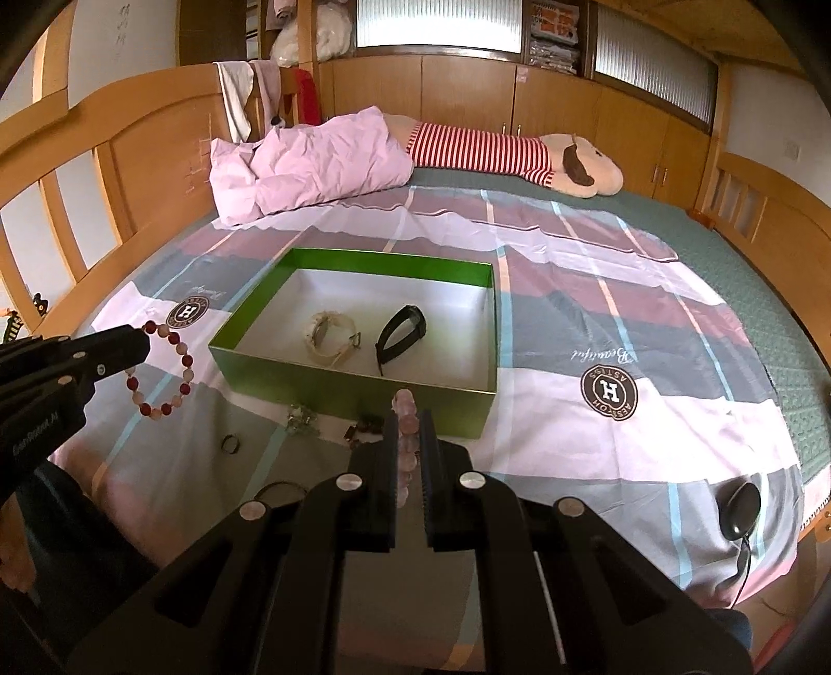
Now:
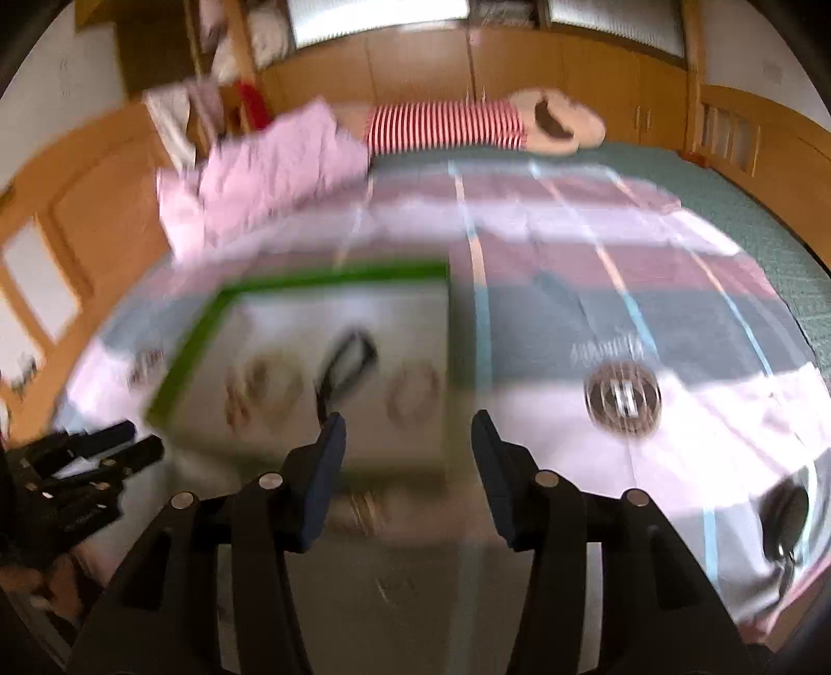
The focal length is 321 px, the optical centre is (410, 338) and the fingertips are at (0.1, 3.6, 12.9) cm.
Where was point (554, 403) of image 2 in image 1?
[557, 386]
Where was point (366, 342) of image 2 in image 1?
[417, 317]
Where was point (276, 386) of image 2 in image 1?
[337, 338]
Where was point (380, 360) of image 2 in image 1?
[428, 333]
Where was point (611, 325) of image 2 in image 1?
[604, 339]
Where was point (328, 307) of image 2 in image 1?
[384, 284]
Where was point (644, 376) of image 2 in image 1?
[626, 379]
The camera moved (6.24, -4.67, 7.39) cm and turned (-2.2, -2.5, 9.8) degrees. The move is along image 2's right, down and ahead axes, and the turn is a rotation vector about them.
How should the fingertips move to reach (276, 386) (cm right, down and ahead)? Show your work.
In image 1: (337, 338)
Lens distortion: too large to triangulate
Estimated depth ~ 29.7 cm
Right of the camera ~ -13.4 cm
Down from the camera ~ 4.8 cm
From the fingertips = (right, down, depth) - fingertips = (-13.4, 4.8, 29.7) - (0.1, 3.6, 12.9) = (-13.5, 1.2, 16.8) cm
Between the fingers? no
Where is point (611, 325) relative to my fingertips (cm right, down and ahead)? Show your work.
In image 1: (604, 339)
Lens distortion: too large to triangulate
Estimated depth ~ 28.8 cm
Right of the camera ~ 20.9 cm
Down from the camera ~ -1.3 cm
From the fingertips = (right, down, depth) - fingertips = (20.9, -1.3, 28.8) - (0.1, 3.6, 12.9) = (20.8, -4.9, 15.9) cm
Between the fingers? no
